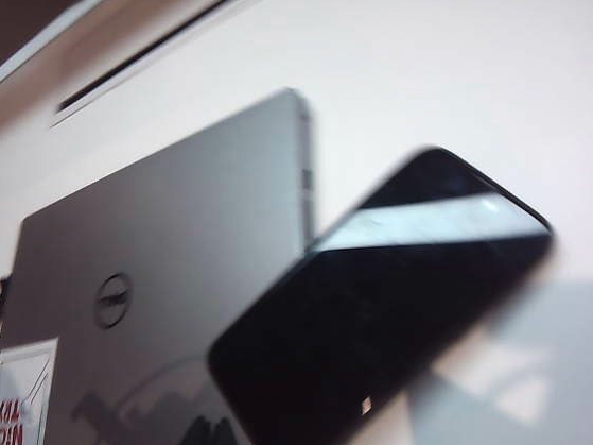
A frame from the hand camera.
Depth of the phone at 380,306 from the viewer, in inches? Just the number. 8.7
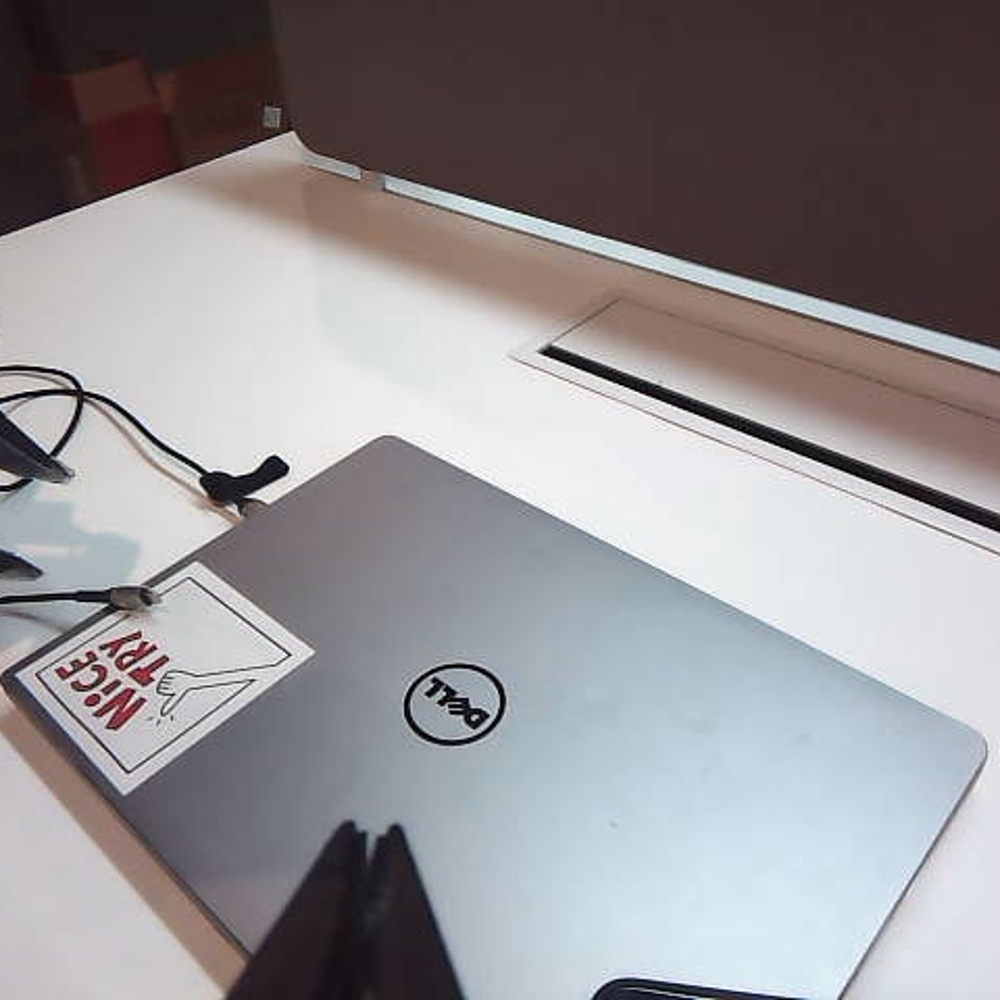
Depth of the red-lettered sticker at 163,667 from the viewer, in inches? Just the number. 15.6
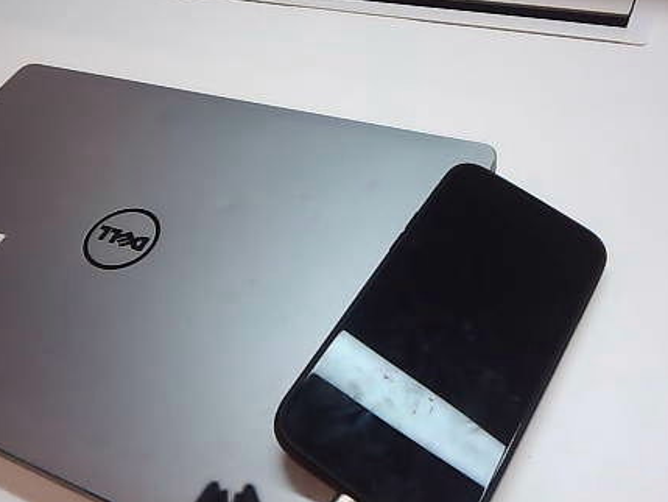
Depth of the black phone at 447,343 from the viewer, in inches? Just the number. 11.1
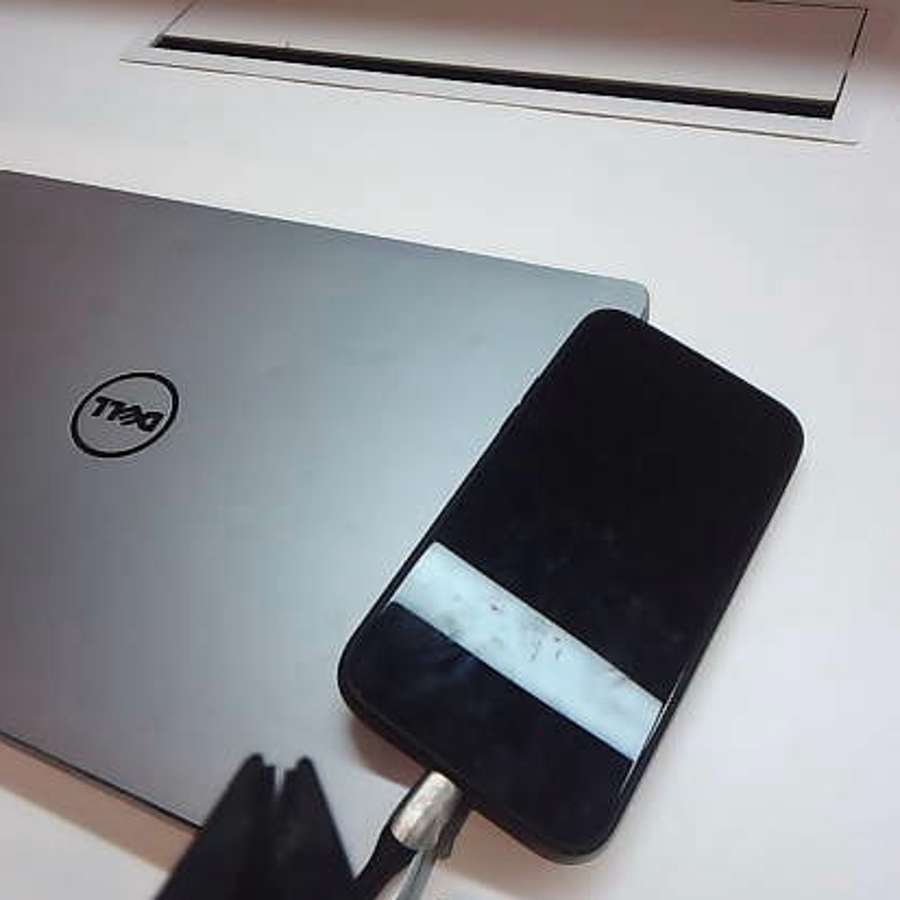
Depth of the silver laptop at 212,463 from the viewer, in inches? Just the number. 13.3
